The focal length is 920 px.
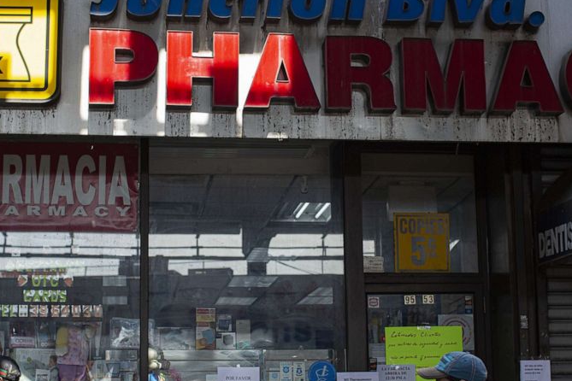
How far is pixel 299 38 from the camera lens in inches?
278

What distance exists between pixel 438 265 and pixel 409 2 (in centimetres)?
215

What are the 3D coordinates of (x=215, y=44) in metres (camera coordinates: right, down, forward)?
(-0.53, -1.09, 6.91)

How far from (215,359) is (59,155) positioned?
202 cm

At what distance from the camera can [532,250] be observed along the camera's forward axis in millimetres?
7253

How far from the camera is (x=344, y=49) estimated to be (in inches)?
277

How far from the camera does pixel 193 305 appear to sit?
7204 millimetres

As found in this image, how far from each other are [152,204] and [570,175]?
10.7 ft

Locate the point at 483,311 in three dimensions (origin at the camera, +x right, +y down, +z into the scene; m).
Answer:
(1.63, 1.00, 7.56)

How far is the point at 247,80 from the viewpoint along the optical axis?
6940mm

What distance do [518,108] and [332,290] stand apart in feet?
6.67

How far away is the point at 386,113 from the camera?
7.03 m

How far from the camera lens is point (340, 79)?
698 cm

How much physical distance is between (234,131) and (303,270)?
50.9 inches

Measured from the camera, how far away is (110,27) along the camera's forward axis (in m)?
6.90

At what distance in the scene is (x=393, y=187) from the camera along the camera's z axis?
7714 mm

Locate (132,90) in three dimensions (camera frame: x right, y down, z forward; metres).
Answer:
(-1.14, -0.74, 6.83)

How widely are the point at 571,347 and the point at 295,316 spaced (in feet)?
7.13
